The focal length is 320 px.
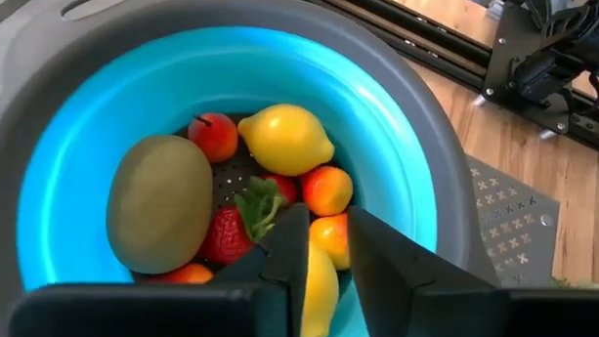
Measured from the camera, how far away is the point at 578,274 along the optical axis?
37.2 centimetres

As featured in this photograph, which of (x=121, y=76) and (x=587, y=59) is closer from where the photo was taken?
(x=121, y=76)

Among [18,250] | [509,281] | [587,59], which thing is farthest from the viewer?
[587,59]

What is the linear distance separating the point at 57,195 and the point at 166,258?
0.054 m

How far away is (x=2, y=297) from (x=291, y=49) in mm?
162

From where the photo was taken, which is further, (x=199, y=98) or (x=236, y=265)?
(x=199, y=98)

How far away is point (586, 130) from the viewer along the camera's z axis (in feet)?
1.422

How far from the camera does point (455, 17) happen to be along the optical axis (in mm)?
507

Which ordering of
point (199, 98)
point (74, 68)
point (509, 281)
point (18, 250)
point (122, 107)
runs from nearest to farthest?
point (18, 250)
point (74, 68)
point (122, 107)
point (199, 98)
point (509, 281)

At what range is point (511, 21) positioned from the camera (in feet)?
1.598

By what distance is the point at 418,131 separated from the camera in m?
0.160

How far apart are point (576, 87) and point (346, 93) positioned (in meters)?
0.479

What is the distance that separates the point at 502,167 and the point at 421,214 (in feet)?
1.097

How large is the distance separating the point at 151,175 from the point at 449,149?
0.464 ft

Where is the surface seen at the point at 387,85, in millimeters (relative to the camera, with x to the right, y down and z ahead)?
(47, -44, 168)

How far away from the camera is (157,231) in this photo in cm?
14.5

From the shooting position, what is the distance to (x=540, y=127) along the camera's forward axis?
1.468 feet

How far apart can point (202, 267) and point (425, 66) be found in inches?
16.61

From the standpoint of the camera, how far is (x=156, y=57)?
165mm

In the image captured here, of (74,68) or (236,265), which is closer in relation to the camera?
(236,265)

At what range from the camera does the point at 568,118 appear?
0.429 metres

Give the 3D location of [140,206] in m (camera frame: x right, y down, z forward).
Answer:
(-0.074, 0.018, 0.146)

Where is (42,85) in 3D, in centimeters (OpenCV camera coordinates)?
(-10.7, -3.5, 13.0)
